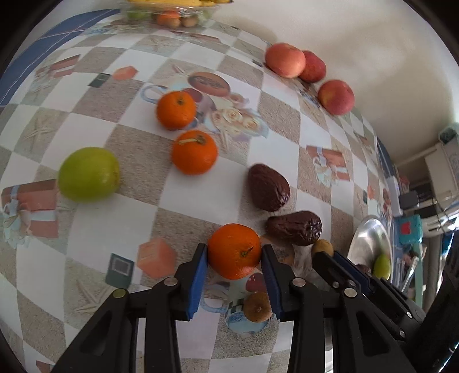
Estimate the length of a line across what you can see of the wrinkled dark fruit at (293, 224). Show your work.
Real size: about 2.9 cm
Endpoints: (291, 213), (297, 245)
Size in the image = sqrt((297 - 291)^2 + (245 - 213)^2) = 33 px
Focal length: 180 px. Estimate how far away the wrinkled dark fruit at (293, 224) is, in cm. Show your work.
Depth = focal length * real size / size in the image = 180 * 2.9 / 33 = 15.8 cm
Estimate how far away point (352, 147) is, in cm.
27.5
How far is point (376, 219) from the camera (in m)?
0.209
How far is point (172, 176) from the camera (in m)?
0.138
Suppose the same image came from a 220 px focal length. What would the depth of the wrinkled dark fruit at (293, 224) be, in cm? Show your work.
Depth = focal length * real size / size in the image = 220 * 2.9 / 33 = 19.3 cm
